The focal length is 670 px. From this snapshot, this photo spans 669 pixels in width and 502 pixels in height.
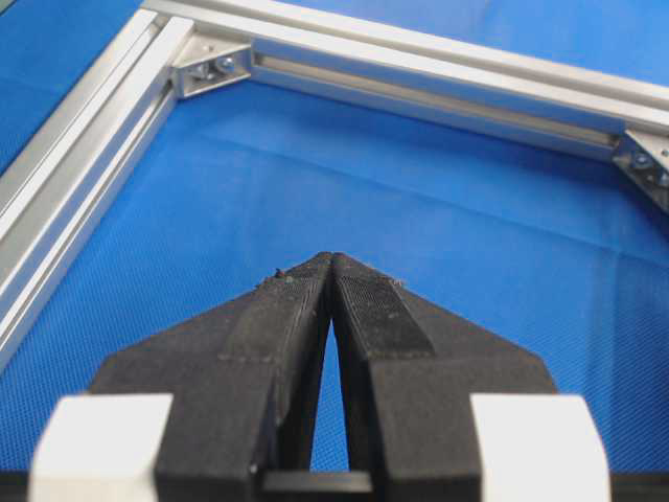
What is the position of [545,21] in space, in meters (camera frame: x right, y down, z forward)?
(0.127, -0.129, 0.379)

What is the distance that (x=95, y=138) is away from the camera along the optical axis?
0.262 m

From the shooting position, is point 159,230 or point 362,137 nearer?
point 159,230

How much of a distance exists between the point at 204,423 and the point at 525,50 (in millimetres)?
341

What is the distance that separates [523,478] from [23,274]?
202mm

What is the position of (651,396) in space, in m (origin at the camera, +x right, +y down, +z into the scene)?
(0.118, 0.054, 0.236)

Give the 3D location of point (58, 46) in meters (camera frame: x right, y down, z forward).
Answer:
(-0.134, -0.101, 0.335)

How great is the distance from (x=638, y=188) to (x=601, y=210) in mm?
25

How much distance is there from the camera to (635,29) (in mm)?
380

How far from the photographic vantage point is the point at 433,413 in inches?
2.67

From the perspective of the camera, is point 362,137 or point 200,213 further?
point 362,137

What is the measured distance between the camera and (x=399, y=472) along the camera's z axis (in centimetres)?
6.1

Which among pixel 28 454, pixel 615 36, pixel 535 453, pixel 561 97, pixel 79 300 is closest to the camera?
pixel 535 453

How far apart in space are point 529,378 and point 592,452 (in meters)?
0.011

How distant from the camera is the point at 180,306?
247 mm

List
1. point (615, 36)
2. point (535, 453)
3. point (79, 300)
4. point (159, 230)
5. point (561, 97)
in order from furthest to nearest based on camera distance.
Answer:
point (615, 36) → point (561, 97) → point (159, 230) → point (79, 300) → point (535, 453)

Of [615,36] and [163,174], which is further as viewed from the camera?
[615,36]

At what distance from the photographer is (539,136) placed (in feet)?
1.003

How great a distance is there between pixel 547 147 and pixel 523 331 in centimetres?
10.3

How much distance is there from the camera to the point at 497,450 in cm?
6.4

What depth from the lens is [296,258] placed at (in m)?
0.264

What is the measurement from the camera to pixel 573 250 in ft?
0.903

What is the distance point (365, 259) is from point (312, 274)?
0.437ft
